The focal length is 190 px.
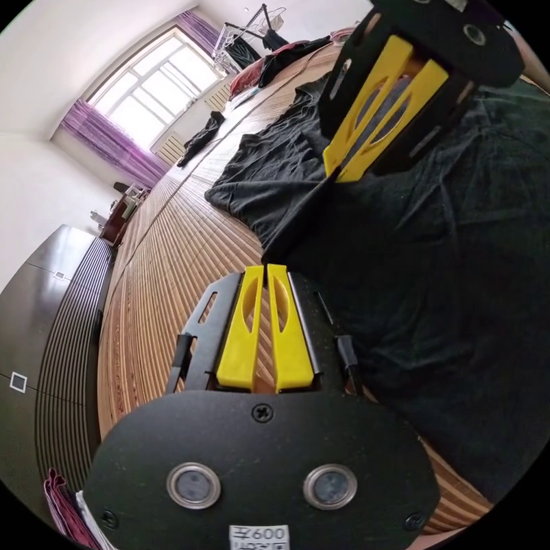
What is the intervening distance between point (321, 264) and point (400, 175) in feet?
0.531

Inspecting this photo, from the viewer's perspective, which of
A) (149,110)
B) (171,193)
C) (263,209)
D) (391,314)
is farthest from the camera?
(149,110)

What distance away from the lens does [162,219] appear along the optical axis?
72.6 centimetres

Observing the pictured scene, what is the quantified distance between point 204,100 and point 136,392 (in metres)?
6.070

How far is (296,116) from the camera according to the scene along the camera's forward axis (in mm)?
448

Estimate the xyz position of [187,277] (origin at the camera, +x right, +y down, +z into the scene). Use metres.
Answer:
(-0.192, 0.006, 0.398)

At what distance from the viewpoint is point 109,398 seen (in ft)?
1.377

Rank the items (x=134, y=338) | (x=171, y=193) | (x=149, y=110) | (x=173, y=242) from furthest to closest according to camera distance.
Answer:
(x=149, y=110) > (x=171, y=193) > (x=173, y=242) > (x=134, y=338)

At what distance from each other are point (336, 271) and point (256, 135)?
1.718ft

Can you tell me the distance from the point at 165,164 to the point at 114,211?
2.978m

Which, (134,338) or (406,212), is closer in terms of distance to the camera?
(406,212)

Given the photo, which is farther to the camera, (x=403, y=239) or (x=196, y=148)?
(x=196, y=148)

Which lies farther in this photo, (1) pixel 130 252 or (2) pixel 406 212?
(1) pixel 130 252

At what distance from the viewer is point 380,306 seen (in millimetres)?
174

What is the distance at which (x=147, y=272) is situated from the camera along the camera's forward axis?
56.4 centimetres

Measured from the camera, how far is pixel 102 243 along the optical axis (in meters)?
1.816

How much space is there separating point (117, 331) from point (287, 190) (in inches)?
29.23

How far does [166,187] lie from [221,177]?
927 mm

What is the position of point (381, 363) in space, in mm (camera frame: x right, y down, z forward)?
(99, 81, 153)

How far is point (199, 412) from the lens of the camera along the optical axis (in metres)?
0.047

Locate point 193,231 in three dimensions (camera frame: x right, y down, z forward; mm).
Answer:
(-222, -118, 486)

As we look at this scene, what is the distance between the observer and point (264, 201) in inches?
13.04

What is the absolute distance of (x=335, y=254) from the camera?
0.735 ft
